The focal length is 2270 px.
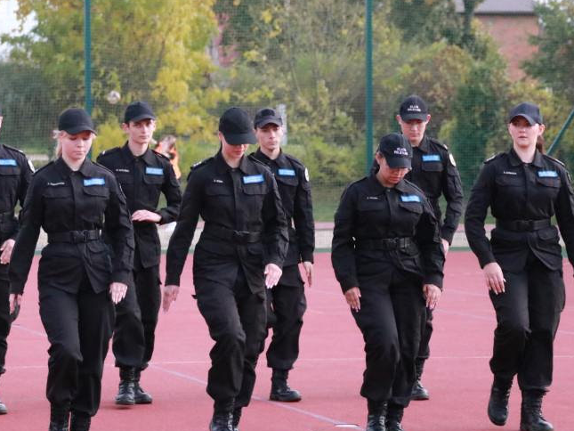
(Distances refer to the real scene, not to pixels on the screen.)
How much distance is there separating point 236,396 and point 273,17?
30.5 metres

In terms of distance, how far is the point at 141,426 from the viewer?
14018mm

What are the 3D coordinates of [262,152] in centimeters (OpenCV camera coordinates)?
(-18, -44, 1606)

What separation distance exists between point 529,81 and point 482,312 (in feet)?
67.3

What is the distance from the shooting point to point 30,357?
63.3ft

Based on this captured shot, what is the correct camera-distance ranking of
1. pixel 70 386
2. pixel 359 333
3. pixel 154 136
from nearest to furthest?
1. pixel 70 386
2. pixel 359 333
3. pixel 154 136

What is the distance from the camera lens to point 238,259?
1309 centimetres

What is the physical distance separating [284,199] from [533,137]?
2.47 meters

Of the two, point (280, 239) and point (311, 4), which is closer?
point (280, 239)

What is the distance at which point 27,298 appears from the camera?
2735cm

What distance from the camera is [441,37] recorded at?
44.6 m

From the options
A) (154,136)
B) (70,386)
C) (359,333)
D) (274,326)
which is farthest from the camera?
(154,136)

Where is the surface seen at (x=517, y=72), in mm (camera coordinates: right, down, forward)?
(4601, -2851, 45320)

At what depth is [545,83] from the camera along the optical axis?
44.9 metres

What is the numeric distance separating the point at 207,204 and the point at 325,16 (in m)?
30.2

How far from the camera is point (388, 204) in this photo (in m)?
13.5

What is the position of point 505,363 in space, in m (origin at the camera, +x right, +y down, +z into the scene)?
(1.32, 0.90, 13.80)

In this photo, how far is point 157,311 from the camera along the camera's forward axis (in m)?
16.3

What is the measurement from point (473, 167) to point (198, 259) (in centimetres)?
2974

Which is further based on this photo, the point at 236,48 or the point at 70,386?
the point at 236,48

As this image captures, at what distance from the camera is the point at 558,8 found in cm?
4843

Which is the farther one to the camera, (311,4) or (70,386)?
(311,4)

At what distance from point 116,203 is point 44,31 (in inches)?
1098
